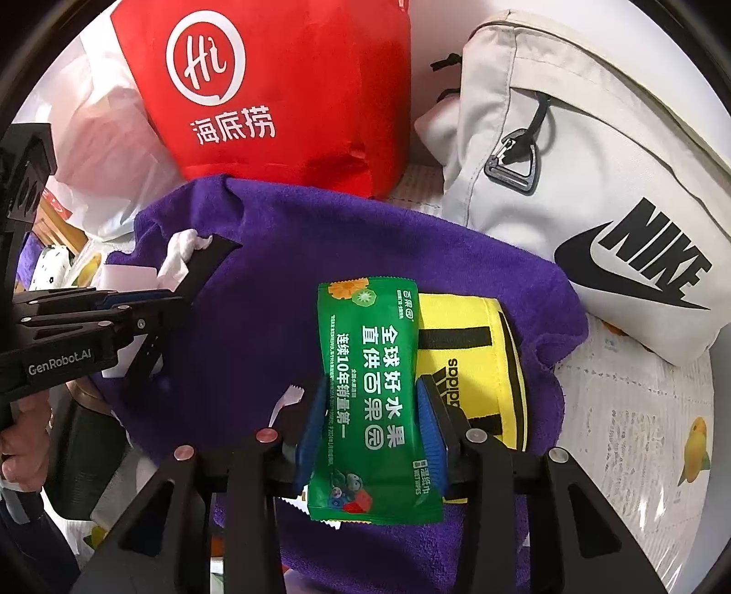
camera to the glossy green wet-wipe sachet at pixel (372, 402) distance pls
[meters] The depth is 0.112 m.
camera to point (448, 146) distance pls
[meters] The depth is 0.172 m.
camera to point (500, 368) distance pls
[meters] The depth is 0.126 m.
